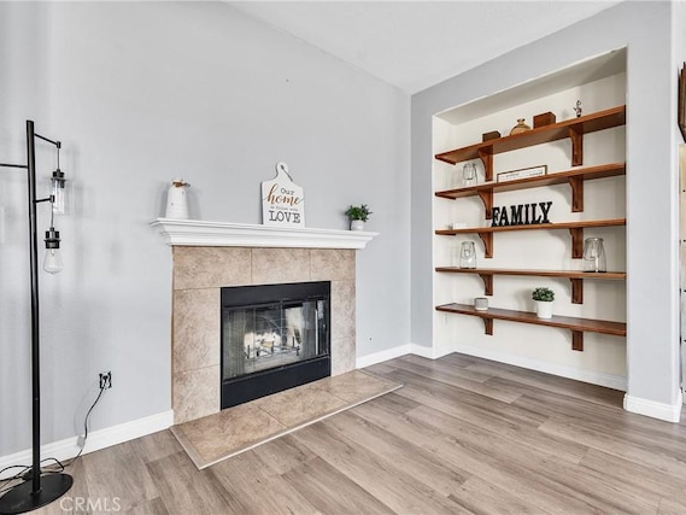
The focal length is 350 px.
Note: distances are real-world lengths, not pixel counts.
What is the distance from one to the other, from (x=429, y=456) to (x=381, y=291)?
5.66 ft

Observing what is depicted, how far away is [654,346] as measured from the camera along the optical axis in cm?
219

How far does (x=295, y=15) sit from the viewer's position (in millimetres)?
2460

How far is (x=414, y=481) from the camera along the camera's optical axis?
5.18 feet

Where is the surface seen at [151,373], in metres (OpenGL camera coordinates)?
(-1.10, -0.67, -2.02)

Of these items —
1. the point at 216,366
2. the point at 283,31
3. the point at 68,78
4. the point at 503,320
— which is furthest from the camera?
the point at 503,320

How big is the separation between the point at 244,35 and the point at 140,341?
2.12 metres

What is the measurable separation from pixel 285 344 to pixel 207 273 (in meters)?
0.85

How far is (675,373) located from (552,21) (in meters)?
2.50

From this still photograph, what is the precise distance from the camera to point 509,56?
2877mm

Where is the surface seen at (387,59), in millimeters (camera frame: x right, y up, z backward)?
(381, 1690, -3002)

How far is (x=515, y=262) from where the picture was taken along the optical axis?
10.7 ft

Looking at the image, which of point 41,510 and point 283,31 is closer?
point 41,510

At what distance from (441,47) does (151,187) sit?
2.43 meters

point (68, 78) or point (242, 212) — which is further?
point (242, 212)

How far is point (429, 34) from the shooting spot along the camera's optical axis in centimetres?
266

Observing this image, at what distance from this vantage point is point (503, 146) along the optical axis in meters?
3.14

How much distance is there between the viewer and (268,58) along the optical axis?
2.56 metres

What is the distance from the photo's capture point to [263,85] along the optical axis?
253cm

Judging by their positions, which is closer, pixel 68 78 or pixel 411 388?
pixel 68 78

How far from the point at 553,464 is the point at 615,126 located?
2.42m

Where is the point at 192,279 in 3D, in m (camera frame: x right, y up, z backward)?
(-0.93, -0.13, -2.16)

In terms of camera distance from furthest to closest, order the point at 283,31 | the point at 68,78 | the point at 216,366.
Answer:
the point at 283,31
the point at 216,366
the point at 68,78
